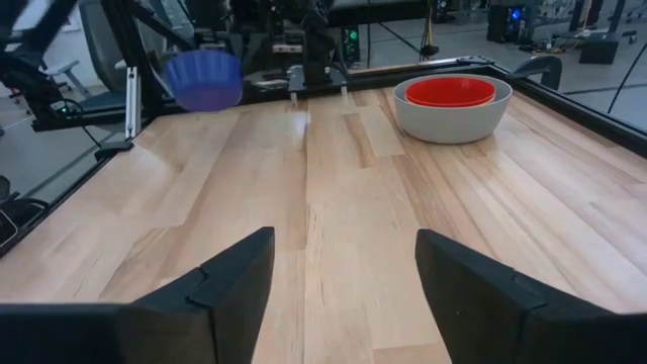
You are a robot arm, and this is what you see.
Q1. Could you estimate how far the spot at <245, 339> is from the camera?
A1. Approximately 7.9 centimetres

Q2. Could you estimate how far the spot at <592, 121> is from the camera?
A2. Approximately 44.3 centimetres

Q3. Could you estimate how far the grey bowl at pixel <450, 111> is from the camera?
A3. Approximately 41.6 centimetres

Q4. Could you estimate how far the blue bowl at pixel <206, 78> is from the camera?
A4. Approximately 44.1 centimetres

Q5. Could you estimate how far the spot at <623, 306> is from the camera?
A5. Approximately 22.9 centimetres

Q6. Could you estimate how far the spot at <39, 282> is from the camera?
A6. Approximately 31.0 centimetres

